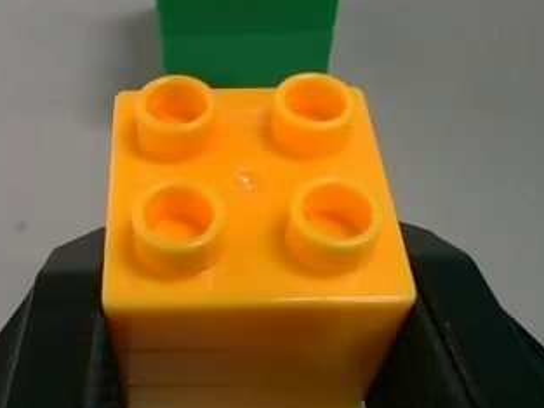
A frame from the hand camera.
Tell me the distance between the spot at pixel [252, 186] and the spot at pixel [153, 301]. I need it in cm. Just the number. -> 1.9
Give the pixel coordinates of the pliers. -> pliers not found
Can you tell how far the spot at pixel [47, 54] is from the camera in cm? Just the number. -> 15.8
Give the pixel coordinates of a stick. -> no stick in view
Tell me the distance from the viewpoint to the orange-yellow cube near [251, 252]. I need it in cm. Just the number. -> 7.4
